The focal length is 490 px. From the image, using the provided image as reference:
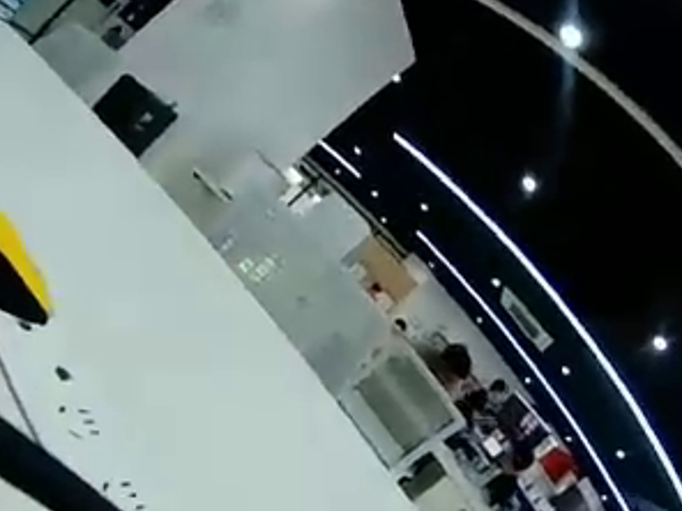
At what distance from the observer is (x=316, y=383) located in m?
0.749

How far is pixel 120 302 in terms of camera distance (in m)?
0.353

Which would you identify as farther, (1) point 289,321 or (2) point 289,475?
(1) point 289,321

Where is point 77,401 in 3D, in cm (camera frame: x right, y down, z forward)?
(-13.2, 7.1, 21.1)

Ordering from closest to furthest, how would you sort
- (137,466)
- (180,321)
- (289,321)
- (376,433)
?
(137,466) < (180,321) < (289,321) < (376,433)

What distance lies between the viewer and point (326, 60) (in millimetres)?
2909

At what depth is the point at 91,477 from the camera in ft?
0.576

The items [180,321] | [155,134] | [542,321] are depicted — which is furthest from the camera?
[542,321]

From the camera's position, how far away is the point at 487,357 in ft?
17.003

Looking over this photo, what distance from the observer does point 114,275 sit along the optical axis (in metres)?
0.388

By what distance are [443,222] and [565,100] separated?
227.4 centimetres

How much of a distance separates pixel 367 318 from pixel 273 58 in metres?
2.031

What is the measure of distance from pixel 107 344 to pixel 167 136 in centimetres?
254.2

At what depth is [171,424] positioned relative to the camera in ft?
0.904

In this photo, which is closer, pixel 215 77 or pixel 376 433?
pixel 376 433

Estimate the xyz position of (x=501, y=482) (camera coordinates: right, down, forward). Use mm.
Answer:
(1106, 1365, 2804)

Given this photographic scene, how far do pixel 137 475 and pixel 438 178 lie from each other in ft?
17.091

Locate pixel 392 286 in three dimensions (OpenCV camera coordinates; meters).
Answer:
(0.310, 0.177, 2.916)

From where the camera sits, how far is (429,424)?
191.5 cm

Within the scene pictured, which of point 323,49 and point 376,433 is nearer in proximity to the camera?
point 376,433

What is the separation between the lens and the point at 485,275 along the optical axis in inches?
195.37

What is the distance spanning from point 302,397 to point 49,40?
1551mm

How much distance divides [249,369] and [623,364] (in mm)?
5003
